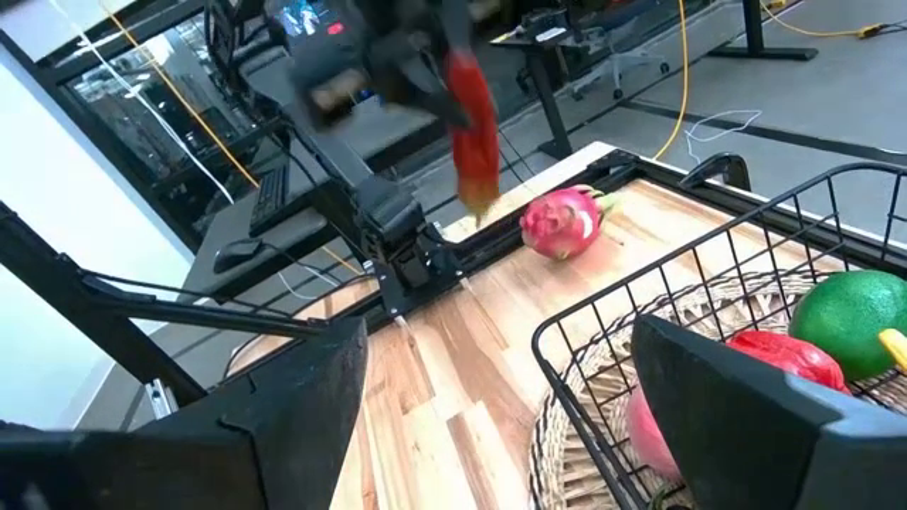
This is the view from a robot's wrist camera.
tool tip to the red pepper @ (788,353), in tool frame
The displacement from the fingertips to the red pepper @ (788,353) in the end-effector frame is 211 millimeters right, 116 millimeters down and 169 millimeters forward.
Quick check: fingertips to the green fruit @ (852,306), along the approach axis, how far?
For the fingertips to be even with the green fruit @ (852,306), the arm must advance 187 millimeters.
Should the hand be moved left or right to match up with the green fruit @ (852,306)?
Relative to the gripper, the green fruit @ (852,306) is on the right.
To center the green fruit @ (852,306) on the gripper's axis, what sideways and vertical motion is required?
The alignment correction needed for the green fruit @ (852,306) in gripper coordinates is 261 millimeters right and 90 millimeters down.
